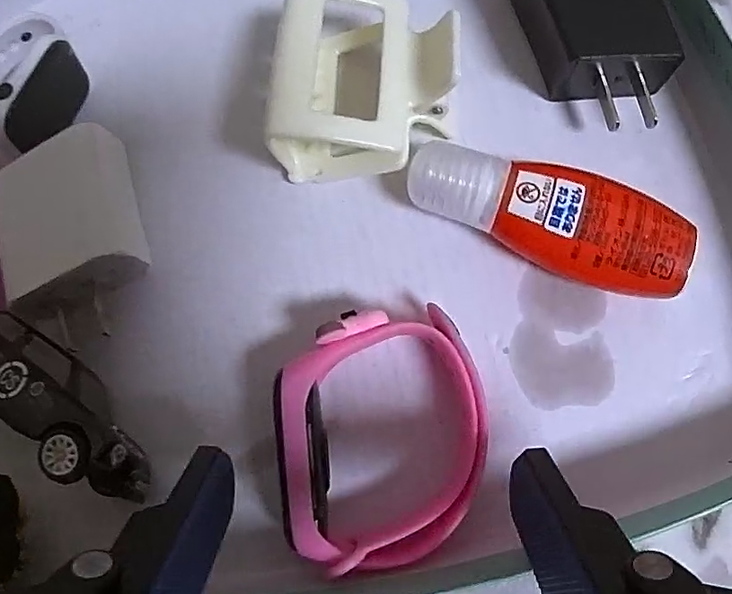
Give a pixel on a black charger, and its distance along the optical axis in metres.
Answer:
[589,12], 0.127 metres

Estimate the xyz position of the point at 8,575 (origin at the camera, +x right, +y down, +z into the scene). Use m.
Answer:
(-0.105, 0.081, 0.121)

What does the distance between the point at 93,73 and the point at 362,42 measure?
101 mm

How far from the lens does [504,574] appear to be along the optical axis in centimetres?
10.4

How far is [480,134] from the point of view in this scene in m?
0.152

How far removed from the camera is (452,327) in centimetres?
13.1

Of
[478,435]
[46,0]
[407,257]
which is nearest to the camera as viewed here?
[478,435]

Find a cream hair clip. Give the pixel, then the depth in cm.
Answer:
[347,91], 13.7 cm

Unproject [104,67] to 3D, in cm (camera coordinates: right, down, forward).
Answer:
(-9.2, -8.2, 16.8)

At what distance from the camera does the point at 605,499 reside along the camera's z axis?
132 mm

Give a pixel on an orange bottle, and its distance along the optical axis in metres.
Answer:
(571, 221), 0.125 metres

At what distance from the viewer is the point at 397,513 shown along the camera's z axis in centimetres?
13.6

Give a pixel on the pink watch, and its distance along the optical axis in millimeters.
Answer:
[383, 441], 139 millimeters

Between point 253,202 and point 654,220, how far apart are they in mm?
108

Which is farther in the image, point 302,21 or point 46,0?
point 46,0

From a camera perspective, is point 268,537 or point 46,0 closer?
point 268,537

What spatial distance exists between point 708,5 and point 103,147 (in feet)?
0.601

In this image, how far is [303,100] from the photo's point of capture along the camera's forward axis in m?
0.125

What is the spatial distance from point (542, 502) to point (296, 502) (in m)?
0.055

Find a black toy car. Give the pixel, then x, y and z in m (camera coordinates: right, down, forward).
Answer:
(38, 388), at (-0.082, 0.022, 0.119)

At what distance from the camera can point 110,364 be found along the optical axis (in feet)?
0.484

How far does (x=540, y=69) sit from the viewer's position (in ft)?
0.501
